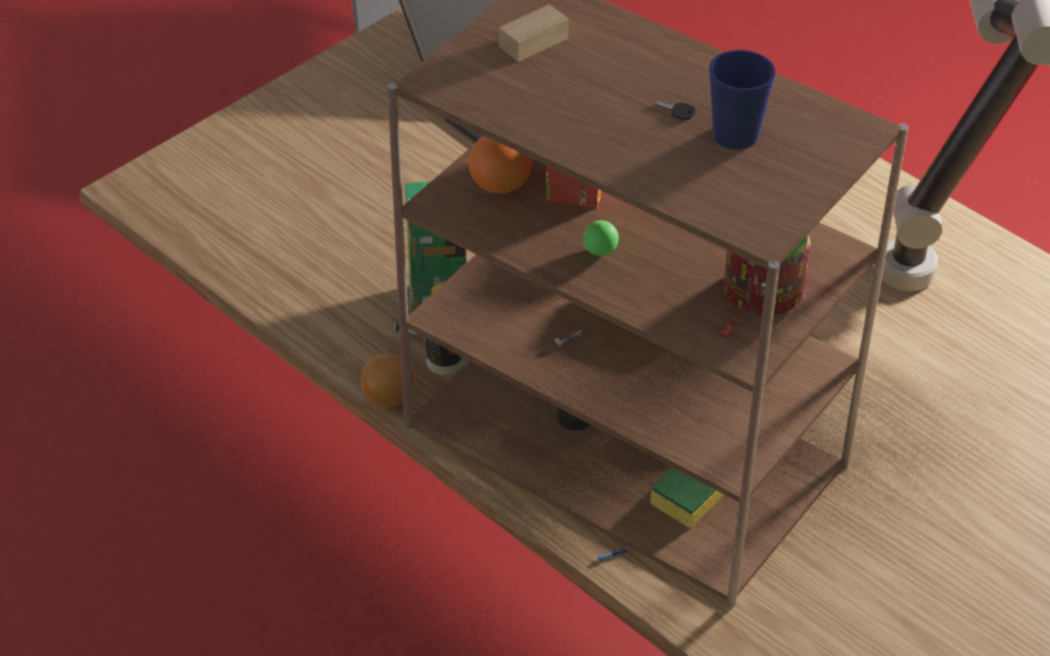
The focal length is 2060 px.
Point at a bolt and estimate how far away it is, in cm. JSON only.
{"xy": [565, 339], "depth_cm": 249.1}
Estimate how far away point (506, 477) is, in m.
2.590
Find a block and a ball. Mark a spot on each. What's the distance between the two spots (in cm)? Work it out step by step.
Block: pixel (533, 33), depth ≈ 229.5 cm
Ball: pixel (600, 238), depth ≈ 231.4 cm
Difference in the image plane ≈ 24.0 cm
Depth difference = 231.4 - 229.5 = 1.9 cm
Total distance = √(difference in the image plane² + depth difference²) = √(24.0² + 1.9²) = 24.1 cm
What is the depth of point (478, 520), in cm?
344.0
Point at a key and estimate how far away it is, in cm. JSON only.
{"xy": [679, 110], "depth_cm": 223.8}
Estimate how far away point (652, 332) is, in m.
2.254
